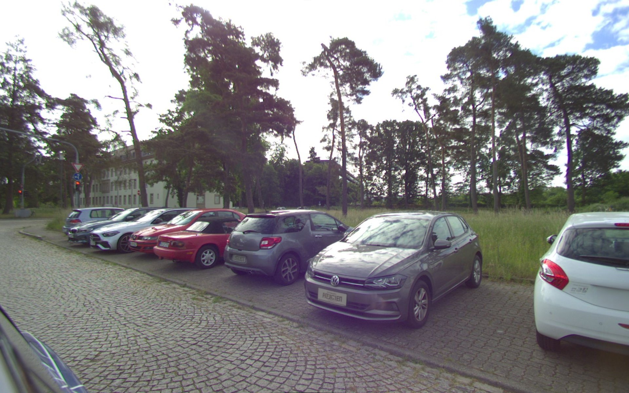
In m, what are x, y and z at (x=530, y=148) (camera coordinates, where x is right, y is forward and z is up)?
(29.07, 42.94, 5.98)

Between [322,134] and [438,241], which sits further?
[322,134]

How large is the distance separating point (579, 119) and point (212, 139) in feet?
129

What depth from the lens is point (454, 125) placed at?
39199mm

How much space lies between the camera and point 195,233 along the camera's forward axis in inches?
324

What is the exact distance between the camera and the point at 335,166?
63.4m

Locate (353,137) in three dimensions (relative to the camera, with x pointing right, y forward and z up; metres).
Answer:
(8.72, 64.86, 11.22)

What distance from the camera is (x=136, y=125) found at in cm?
3177

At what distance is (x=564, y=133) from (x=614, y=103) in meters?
6.57

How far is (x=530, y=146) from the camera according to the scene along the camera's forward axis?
141ft

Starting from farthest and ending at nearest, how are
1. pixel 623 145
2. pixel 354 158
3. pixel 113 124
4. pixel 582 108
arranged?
pixel 354 158, pixel 582 108, pixel 623 145, pixel 113 124

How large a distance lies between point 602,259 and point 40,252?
580 inches

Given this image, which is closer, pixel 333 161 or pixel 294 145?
pixel 294 145

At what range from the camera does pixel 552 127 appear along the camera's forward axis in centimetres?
3635

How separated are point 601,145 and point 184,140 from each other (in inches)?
1696

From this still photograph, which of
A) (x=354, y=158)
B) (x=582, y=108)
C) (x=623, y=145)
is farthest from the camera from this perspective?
(x=354, y=158)

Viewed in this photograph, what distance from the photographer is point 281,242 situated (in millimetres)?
6471

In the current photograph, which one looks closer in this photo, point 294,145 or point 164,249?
point 164,249

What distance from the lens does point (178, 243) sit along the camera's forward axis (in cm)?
778

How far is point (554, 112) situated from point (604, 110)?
16.8 feet

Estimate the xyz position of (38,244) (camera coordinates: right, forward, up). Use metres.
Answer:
(-11.68, 14.07, -2.06)

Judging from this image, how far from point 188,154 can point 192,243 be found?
11097mm

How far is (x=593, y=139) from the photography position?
3652 centimetres
